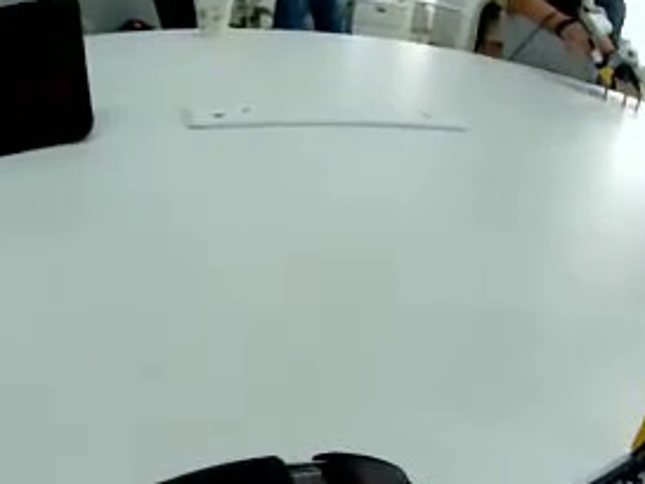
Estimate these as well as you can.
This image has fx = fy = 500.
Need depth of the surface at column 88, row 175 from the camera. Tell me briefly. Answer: Somewhere near 33 cm.
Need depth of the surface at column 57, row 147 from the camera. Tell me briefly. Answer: Somewhere near 37 cm.
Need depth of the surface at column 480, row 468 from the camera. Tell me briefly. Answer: Somewhere near 17 cm.
